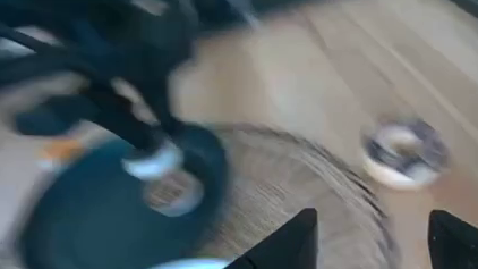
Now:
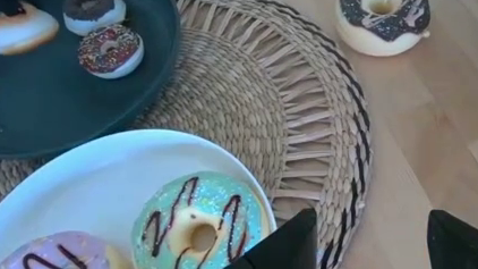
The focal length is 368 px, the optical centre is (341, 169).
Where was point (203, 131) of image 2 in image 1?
hidden
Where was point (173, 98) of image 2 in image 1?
[219, 229]
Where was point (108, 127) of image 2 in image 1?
[166, 260]
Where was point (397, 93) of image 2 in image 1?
[418, 221]
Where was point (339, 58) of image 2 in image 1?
[364, 190]
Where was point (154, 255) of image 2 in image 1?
out of view
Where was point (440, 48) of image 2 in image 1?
[454, 178]
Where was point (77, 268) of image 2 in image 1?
out of view
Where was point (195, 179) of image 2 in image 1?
out of view
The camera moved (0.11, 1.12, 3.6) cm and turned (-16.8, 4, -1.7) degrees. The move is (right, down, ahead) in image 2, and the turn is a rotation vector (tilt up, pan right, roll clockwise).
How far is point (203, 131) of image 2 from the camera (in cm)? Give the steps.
In image 1: hidden, so can't triangulate
Depth ≈ 28.4 cm
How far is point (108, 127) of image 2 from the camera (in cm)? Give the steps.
In image 1: (166, 260)
Lens distortion: small
With the camera's turn undone = (166, 260) rotated by (16.8, -4, 1.7) degrees = (137, 146)
Shift in x = 137 − 108 = 29 px
Pixels from centre = 137 − 341 = -204 px
Depth = (focal length × move right − pixels from centre × move ahead) ÷ shift = (368 × 0.11 − (-204) × 3.6) ÷ 29 = (40.48 − (-734.4)) ÷ 29 = 774.88 ÷ 29 = 26.7 cm
